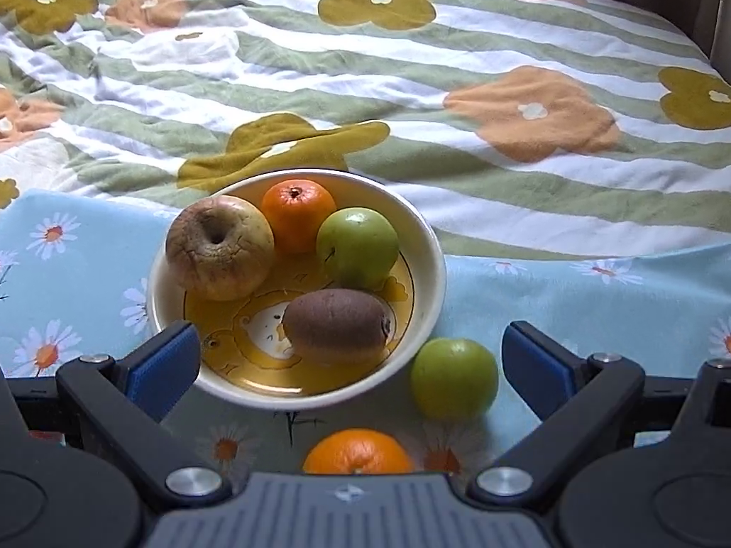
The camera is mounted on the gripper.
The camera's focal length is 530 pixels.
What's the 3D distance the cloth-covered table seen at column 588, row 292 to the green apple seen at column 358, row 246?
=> About 178 mm
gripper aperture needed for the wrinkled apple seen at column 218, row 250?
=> About 72 mm
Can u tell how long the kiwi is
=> About 69 mm
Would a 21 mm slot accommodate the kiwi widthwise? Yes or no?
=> No
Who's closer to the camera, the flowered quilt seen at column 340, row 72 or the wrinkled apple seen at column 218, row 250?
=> The wrinkled apple
